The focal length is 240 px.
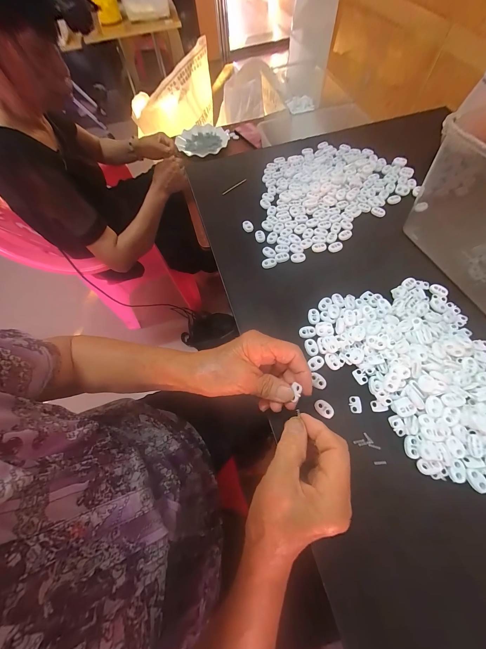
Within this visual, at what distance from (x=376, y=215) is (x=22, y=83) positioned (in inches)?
30.02

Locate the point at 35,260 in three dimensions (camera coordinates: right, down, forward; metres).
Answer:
(-0.583, -0.180, 0.676)

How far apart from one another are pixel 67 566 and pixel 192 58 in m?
1.64

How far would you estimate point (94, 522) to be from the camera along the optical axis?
206mm

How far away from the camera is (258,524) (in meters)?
0.18

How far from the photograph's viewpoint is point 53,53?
0.50m

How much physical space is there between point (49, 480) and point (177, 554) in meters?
0.17

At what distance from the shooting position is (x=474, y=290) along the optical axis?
0.33 m

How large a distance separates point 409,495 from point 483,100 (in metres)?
0.60

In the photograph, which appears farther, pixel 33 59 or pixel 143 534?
pixel 33 59

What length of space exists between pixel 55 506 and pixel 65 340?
19.2 cm

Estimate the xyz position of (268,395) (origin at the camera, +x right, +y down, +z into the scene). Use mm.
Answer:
(25, 70, 236)

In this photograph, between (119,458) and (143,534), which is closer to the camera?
(143,534)

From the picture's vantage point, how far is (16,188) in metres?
0.60

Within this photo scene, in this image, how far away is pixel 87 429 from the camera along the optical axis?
24.8cm

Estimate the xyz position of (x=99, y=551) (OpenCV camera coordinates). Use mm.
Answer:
(-119, 188, 199)

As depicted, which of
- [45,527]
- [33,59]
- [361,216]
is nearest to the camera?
[45,527]

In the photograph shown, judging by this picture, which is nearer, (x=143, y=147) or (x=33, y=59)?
(x=33, y=59)

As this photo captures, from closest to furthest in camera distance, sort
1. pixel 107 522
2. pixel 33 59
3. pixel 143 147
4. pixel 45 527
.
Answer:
1. pixel 45 527
2. pixel 107 522
3. pixel 33 59
4. pixel 143 147

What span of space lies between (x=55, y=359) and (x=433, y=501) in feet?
1.42

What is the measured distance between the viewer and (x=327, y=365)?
0.30m

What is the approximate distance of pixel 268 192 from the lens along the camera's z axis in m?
0.43

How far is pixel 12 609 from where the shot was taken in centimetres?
14.0
